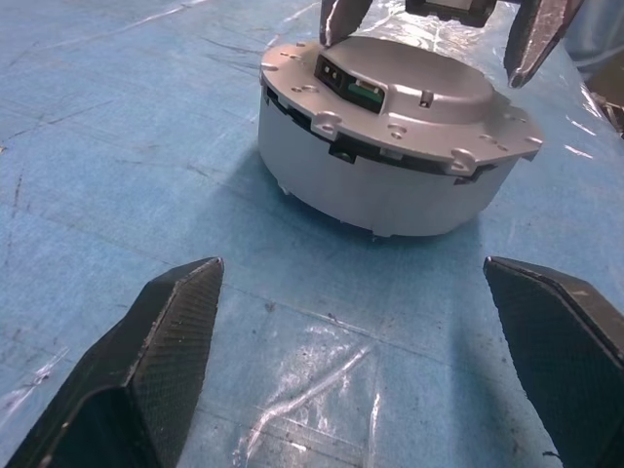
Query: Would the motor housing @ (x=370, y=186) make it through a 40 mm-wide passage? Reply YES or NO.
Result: NO
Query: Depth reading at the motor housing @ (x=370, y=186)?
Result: 107 mm
